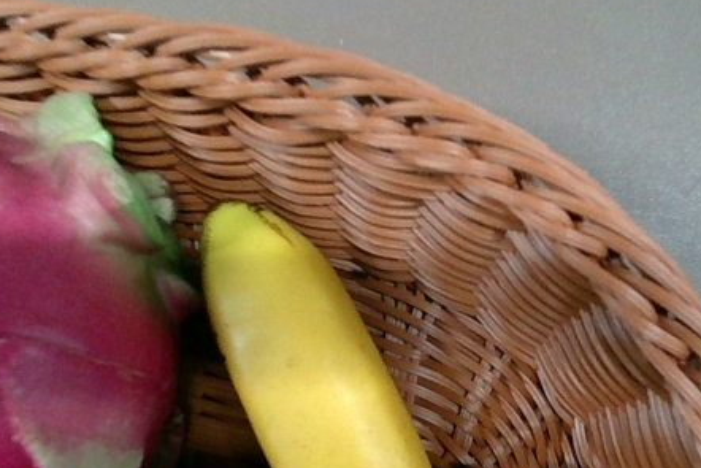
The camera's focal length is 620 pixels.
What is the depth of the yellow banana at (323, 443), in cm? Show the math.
Physical size ~ 3.4 cm
Edge pixels: (268, 462), (409, 414)
Size in pixels = sqrt((409 - 268)**2 + (462 - 414)**2) = 149 px
Depth = focal length * physical size / size in pixels = 620 * 3.4 / 149 = 14.1 cm
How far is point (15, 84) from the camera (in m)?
0.143
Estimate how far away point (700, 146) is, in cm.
17.7
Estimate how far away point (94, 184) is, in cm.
12.6
